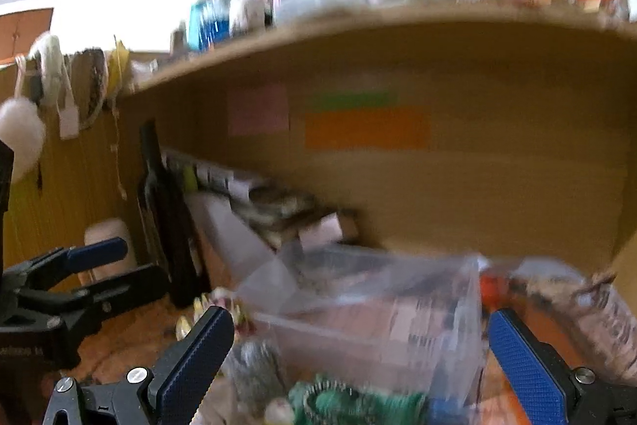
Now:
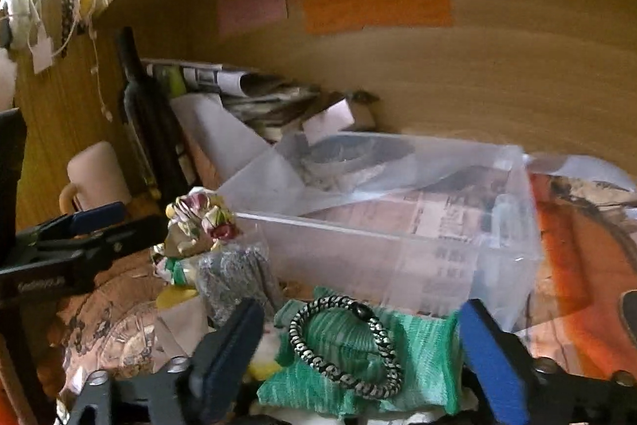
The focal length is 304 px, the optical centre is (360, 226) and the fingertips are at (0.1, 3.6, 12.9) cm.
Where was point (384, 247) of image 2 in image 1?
[365, 345]
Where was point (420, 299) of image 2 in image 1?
[394, 384]
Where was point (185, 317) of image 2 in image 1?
[220, 395]
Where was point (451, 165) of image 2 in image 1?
[422, 272]
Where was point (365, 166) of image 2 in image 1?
[351, 274]
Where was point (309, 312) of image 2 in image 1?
[315, 391]
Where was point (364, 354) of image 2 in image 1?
[355, 419]
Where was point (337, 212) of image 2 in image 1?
[327, 313]
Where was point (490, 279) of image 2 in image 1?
[449, 366]
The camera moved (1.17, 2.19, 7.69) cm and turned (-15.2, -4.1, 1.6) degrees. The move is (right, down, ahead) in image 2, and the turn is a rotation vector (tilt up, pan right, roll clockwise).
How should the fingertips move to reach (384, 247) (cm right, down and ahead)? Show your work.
Same point in image 1: (365, 345)
Lens distortion: too large to triangulate
Depth ≈ 18.7 cm
Right of the camera = (x - centre x) × depth / focal length = (384 - 360) × 18.7 / 304 = 1.5 cm
Down from the camera = (y - centre y) × depth / focal length = (247 - 226) × 18.7 / 304 = 1.3 cm
Offset = (right, down, depth) - fingertips = (1.5, 1.3, 18.7) - (0.1, 3.6, 12.9) = (1.4, -2.3, 5.8) cm
Is that point where the fingertips would close? no
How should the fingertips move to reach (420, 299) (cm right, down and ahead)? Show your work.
Same point in image 1: (394, 384)
Lens distortion: too large to triangulate
Depth ≈ 20.8 cm
Right of the camera ≈ 4.3 cm
Down from the camera ≈ 5.2 cm
Offset = (right, down, depth) - fingertips = (4.3, 5.2, 20.8) - (0.1, 3.6, 12.9) = (4.2, 1.6, 7.9) cm
Is that point where the fingertips would close? no
